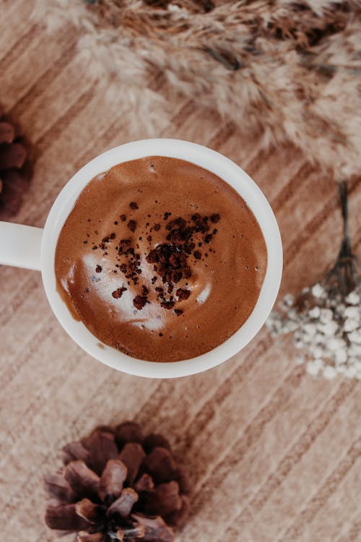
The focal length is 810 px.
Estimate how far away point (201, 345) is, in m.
0.283
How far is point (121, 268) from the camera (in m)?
0.274
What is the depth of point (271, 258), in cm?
28.1
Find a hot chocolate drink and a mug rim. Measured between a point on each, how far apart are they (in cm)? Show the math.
Hot chocolate drink: pixel (160, 259), depth ~ 27.2 cm
Mug rim: pixel (203, 162), depth ~ 28.2 cm
Gap in the image plane ~ 3.7 cm
Depth gap = 28.2 - 27.2 = 1.0 cm
Distance = sqrt(gap in the image plane**2 + depth gap**2) = sqrt(3.7**2 + 1.0**2) = 3.8 cm
